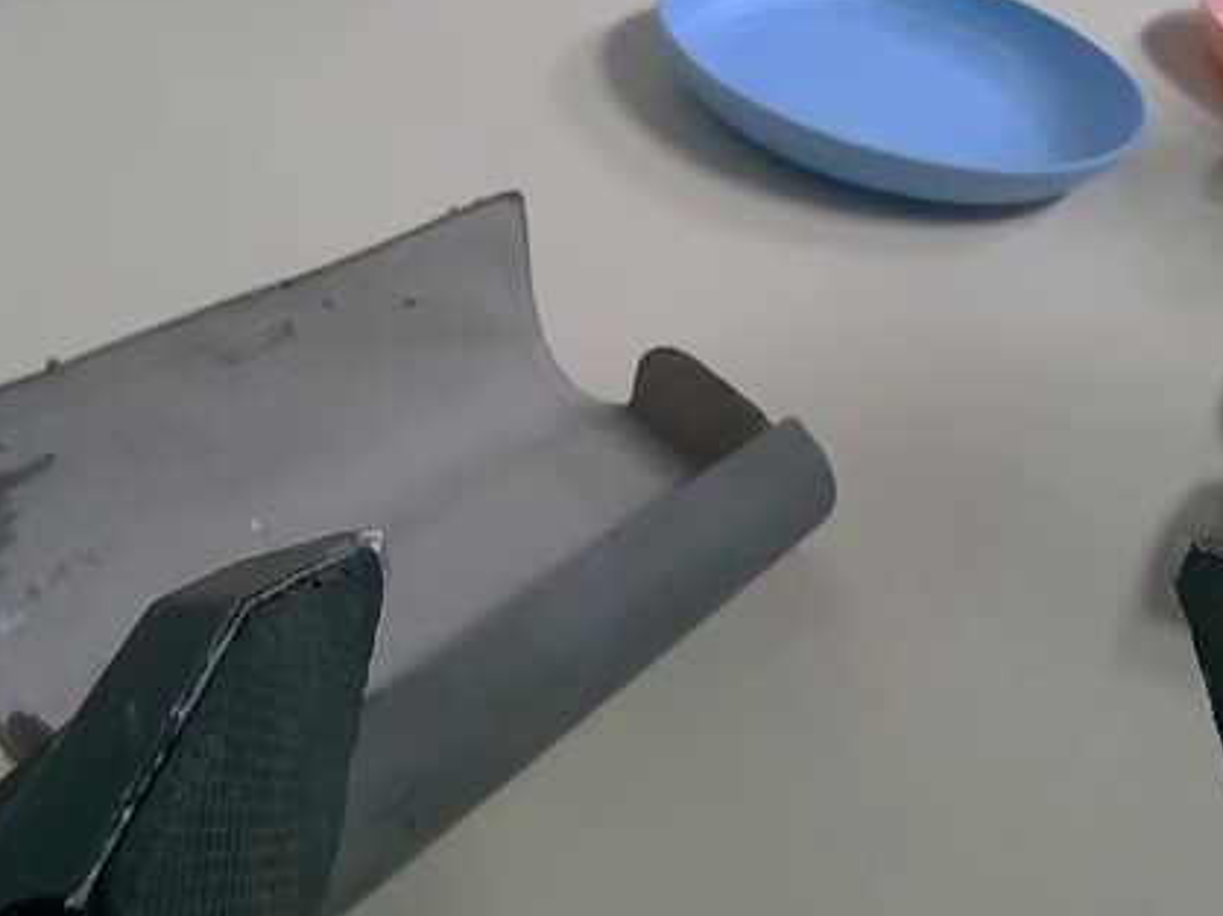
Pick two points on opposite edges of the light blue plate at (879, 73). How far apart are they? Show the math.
Actual size: about 18.2 cm
Opposite edges: (660, 14), (1131, 142)
Apparent size = sqrt((1131 - 660)^2 + (142 - 14)^2) = 488 px
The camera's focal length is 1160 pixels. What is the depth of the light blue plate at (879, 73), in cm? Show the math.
Depth = focal length * actual size / apparent size = 1160 * 18.2 / 488 = 43.3 cm
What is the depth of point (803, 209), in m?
0.375
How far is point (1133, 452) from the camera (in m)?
0.311
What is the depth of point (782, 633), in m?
0.243
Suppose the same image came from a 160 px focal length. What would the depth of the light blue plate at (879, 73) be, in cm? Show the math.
Depth = focal length * actual size / apparent size = 160 * 18.2 / 488 = 6.0 cm
